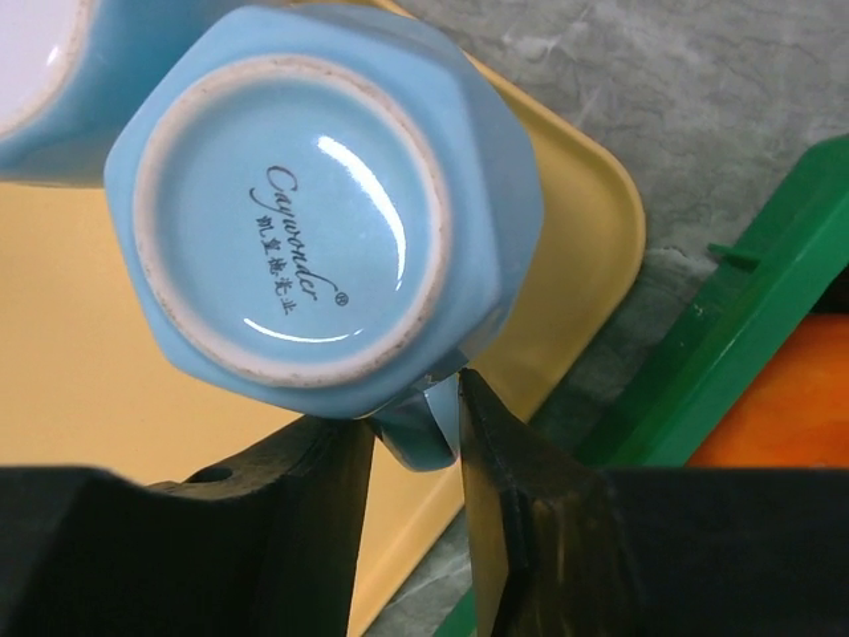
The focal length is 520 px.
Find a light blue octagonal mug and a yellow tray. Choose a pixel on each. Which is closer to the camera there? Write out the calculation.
Light blue octagonal mug: pixel (323, 185), depth ~ 7.3 cm
Yellow tray: pixel (93, 394), depth ~ 20.8 cm
Compare the depths: 7.3 < 20.8
Closer to the camera: light blue octagonal mug
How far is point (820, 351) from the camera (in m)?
0.134
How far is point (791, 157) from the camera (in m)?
0.170
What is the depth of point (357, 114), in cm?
6.9
